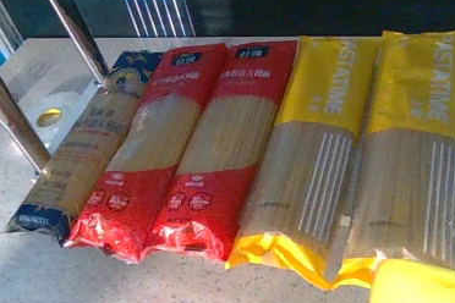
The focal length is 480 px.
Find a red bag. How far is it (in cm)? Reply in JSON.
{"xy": [196, 221], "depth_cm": 39.4}
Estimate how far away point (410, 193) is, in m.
0.358
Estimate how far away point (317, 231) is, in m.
0.364
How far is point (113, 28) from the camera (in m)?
0.867
